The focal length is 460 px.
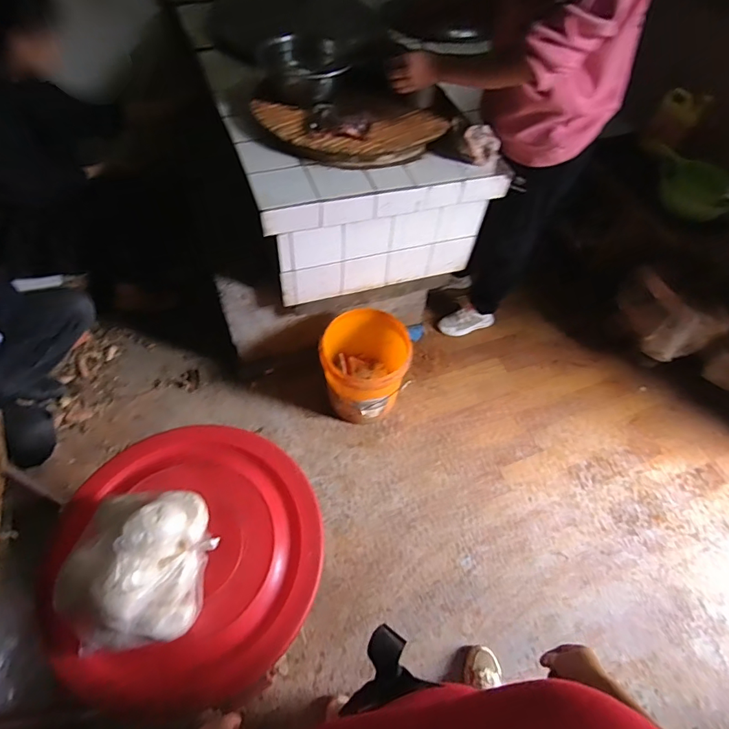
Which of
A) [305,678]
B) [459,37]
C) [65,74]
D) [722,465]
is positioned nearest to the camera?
[305,678]

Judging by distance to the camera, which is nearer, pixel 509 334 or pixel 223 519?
pixel 223 519

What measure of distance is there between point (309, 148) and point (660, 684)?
174.0 cm

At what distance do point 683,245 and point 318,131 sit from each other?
1322mm

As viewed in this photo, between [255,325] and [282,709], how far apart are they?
3.652 feet

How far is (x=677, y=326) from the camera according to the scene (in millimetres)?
1653

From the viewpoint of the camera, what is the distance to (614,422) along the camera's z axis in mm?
1740

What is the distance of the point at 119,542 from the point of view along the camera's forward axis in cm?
72.6

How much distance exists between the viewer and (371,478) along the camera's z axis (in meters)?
1.559

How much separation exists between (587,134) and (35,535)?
162.9 cm

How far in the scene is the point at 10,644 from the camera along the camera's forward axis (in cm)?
82.5

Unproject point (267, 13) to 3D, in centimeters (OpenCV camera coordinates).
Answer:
(-33.9, -123.2, 160.0)

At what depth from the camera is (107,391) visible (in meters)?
1.692

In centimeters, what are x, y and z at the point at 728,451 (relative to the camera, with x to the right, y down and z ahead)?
(133.7, 32.0, 167.5)

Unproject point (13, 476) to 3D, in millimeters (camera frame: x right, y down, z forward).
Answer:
(-692, 222, 900)

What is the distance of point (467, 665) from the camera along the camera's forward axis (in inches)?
49.24

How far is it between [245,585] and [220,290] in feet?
2.855

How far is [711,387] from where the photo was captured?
1.778 m

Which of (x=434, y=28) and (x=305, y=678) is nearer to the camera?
(x=305, y=678)

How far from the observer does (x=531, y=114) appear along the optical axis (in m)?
1.213

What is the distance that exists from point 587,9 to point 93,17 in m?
1.405

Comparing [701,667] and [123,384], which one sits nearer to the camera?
[701,667]

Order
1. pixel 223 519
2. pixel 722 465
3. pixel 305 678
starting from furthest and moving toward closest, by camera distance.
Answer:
pixel 722 465 → pixel 305 678 → pixel 223 519
